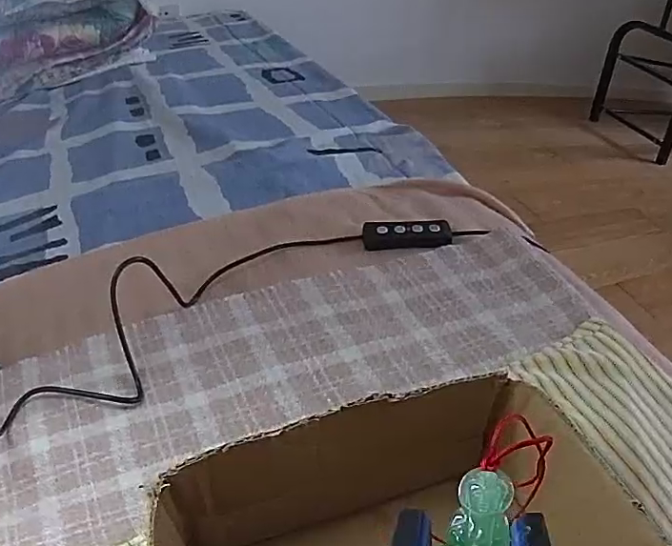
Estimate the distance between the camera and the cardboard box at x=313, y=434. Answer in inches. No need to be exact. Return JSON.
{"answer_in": 9}
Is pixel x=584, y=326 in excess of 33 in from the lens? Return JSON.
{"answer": false}
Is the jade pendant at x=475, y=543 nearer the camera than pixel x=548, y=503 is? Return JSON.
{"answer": true}
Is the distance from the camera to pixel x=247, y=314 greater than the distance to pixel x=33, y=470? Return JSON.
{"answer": true}
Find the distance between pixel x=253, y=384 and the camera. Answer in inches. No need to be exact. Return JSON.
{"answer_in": 13}
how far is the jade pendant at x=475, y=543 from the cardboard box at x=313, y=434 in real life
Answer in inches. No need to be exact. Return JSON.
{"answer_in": 5}
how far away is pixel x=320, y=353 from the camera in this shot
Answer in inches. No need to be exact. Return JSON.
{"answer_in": 14}
